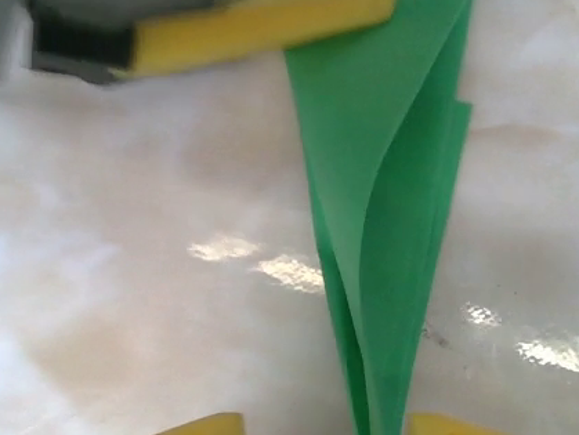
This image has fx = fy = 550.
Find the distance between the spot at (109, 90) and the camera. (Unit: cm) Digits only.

14.3

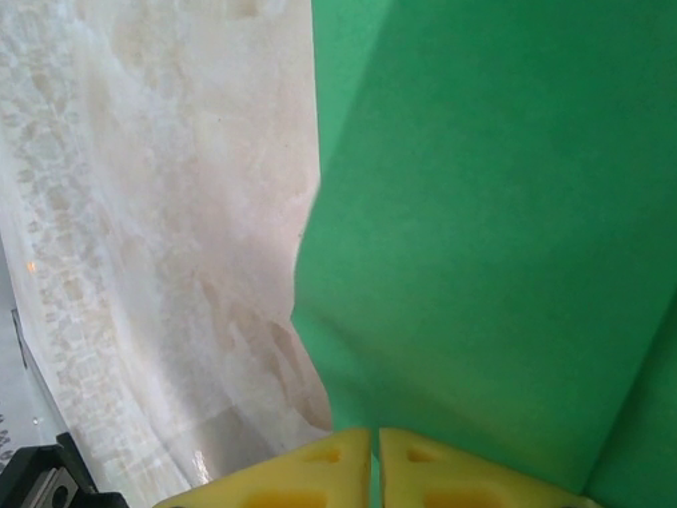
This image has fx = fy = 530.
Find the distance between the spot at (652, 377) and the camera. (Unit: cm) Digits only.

5.5

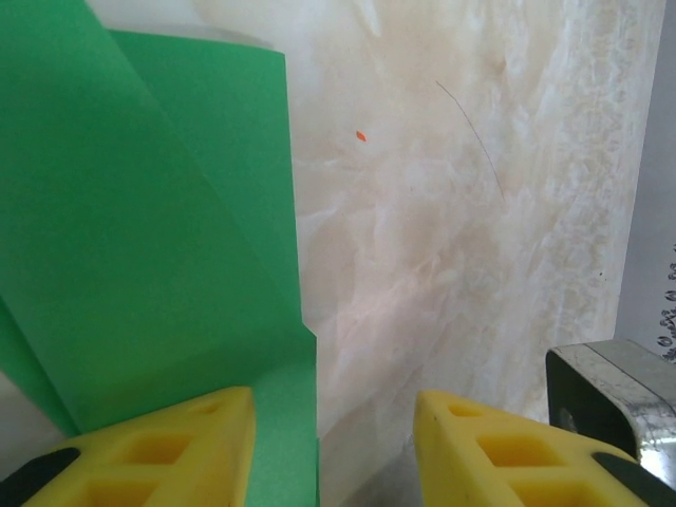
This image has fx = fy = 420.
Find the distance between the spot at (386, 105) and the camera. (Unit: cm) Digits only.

11.9

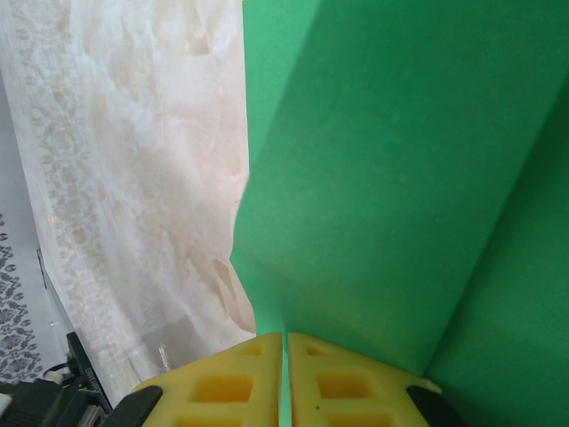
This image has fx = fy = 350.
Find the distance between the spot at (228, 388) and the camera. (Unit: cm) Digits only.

7.0

